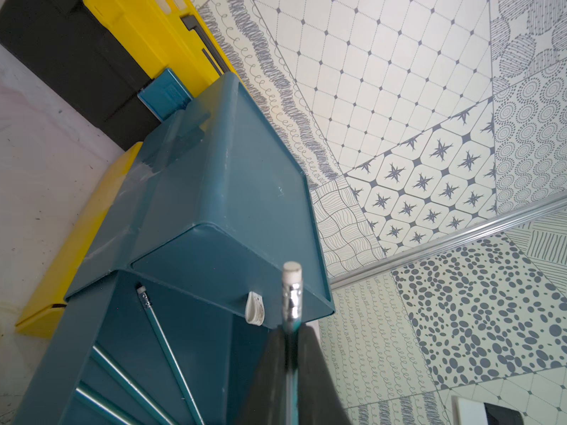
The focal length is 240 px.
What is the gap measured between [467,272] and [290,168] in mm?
685

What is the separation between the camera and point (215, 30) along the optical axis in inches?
16.16

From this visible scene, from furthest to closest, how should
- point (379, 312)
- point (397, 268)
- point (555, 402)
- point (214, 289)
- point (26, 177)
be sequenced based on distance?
point (397, 268) → point (379, 312) → point (555, 402) → point (26, 177) → point (214, 289)

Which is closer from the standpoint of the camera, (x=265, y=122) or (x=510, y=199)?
(x=265, y=122)

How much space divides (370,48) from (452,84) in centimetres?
19.2

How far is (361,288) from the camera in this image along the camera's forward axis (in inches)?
33.28

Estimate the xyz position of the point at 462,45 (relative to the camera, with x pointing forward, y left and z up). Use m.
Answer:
(0.426, -0.334, 0.291)

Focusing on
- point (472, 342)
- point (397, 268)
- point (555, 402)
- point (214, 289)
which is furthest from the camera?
point (397, 268)

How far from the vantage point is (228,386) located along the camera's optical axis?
11.04 inches

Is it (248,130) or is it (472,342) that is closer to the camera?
(248,130)

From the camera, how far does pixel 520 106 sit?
1.638 feet

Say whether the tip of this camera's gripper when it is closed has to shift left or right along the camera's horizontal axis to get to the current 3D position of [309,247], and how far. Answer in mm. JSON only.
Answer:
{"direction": "right", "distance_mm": 25}

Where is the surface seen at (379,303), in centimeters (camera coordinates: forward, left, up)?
(77.9, -31.6, -27.9)

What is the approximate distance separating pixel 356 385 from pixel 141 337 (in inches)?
26.39

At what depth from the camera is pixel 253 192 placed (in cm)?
19.5

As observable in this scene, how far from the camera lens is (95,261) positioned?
18.7 centimetres

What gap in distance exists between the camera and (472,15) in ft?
1.306

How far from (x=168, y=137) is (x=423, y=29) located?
46.5 cm

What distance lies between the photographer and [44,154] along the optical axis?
0.285 meters

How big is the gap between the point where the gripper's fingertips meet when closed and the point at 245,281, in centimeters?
9.6

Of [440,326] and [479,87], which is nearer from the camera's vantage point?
[479,87]

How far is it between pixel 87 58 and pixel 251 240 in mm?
309

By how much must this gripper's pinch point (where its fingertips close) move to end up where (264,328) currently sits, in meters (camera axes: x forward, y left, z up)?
(0.194, 0.026, -0.082)

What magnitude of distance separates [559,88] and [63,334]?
851 mm

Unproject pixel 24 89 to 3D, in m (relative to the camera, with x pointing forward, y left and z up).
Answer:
(0.292, 0.311, 0.139)

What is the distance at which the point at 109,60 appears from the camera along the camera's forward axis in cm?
28.0

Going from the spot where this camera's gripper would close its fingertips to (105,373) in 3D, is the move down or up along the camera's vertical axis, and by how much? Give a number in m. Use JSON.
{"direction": "down", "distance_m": 0.068}
